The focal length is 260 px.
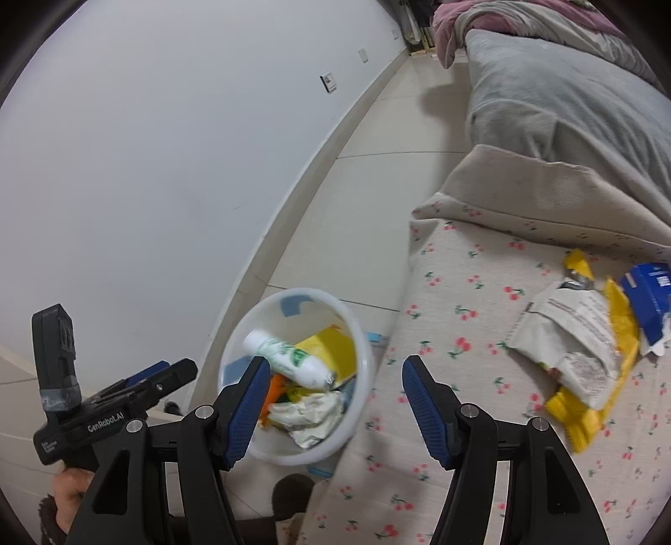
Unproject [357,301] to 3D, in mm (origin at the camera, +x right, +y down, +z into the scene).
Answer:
(47, 14, 610)

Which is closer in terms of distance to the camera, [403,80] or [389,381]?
[389,381]

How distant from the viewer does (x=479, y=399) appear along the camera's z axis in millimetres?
156

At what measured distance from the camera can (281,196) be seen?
759 millimetres

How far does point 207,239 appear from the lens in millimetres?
580

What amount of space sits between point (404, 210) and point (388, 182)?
146 mm

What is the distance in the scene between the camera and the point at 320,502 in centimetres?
16.8

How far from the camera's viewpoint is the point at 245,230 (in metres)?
0.674

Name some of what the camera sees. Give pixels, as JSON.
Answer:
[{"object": "yellow packet", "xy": [581, 421]}, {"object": "torn blue carton", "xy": [650, 293]}, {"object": "pale printed wrapper", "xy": [574, 335]}]

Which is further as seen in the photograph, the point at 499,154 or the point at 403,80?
the point at 403,80

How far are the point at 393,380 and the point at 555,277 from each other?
0.167m

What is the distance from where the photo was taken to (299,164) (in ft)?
2.609

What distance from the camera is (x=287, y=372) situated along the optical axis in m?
0.270

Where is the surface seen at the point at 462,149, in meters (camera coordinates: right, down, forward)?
(0.422, -0.492, 0.696)

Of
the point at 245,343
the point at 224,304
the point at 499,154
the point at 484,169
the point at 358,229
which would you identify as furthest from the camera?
the point at 358,229

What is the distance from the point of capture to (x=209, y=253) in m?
0.589

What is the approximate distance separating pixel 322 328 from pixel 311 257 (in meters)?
0.420

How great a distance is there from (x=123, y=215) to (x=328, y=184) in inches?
26.82
